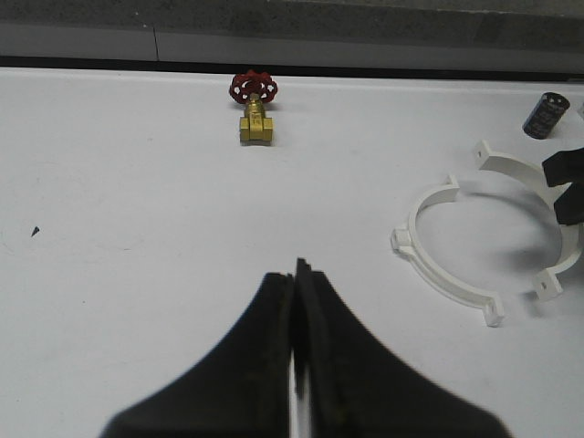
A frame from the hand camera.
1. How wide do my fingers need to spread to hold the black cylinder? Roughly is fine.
28 millimeters
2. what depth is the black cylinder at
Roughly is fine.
487 millimeters
